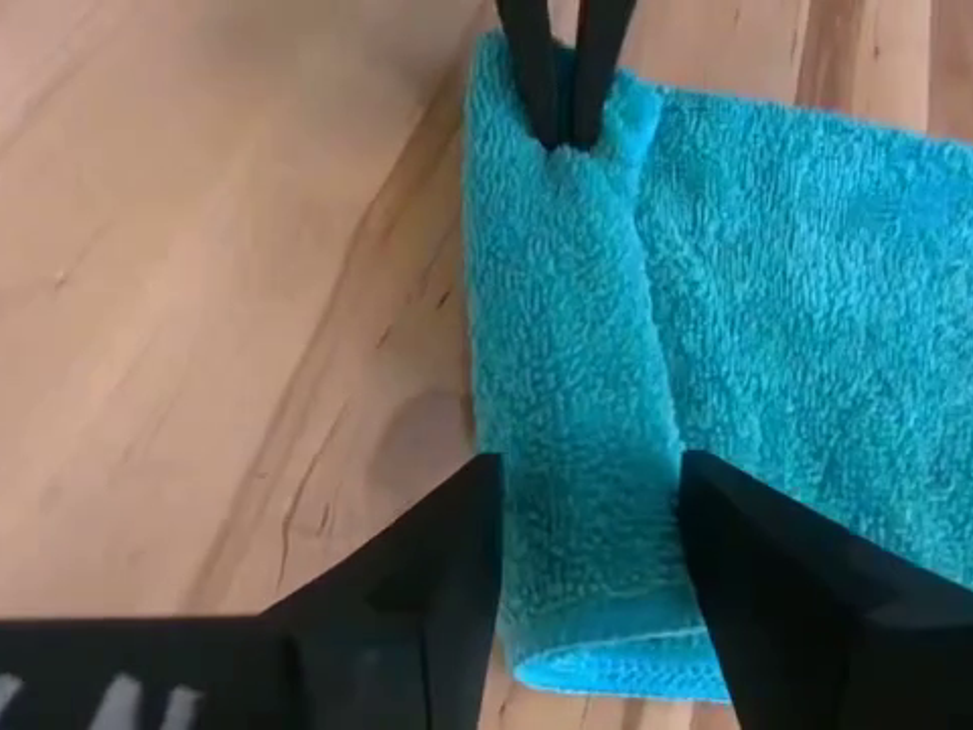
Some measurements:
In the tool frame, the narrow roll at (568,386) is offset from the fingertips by 3 mm to the left, 11 mm up and 15 mm forward.
